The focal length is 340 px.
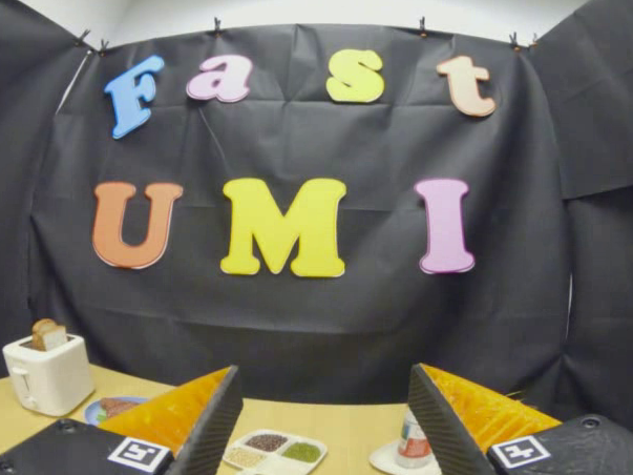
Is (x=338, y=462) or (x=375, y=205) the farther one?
(x=375, y=205)

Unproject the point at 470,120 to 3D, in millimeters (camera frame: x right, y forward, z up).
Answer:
(490, 939, 426)

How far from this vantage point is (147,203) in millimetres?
895

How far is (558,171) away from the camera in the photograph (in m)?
0.841

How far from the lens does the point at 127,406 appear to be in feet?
1.703

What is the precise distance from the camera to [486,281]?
0.885m

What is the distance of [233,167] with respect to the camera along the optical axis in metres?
0.927

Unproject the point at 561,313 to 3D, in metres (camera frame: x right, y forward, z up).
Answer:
(0.716, 0.782, -0.270)

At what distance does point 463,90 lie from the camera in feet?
3.088

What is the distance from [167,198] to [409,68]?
905 millimetres

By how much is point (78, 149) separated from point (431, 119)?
1138 mm

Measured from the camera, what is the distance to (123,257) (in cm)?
86.1

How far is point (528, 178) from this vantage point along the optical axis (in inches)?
34.13

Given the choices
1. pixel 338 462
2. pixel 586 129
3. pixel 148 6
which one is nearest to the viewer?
pixel 338 462

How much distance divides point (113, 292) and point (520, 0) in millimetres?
2168

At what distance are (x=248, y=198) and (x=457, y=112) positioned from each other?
0.715 m

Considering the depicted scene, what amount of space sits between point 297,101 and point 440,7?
823 mm

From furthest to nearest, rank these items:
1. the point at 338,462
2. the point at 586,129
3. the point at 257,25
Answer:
1. the point at 257,25
2. the point at 586,129
3. the point at 338,462

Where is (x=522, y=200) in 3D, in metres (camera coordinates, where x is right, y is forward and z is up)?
(0.612, 0.870, 0.122)

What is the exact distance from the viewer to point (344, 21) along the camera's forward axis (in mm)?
993

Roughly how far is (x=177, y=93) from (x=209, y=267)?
64.7 cm

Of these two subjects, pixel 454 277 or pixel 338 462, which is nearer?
pixel 338 462

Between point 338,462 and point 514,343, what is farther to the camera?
point 514,343
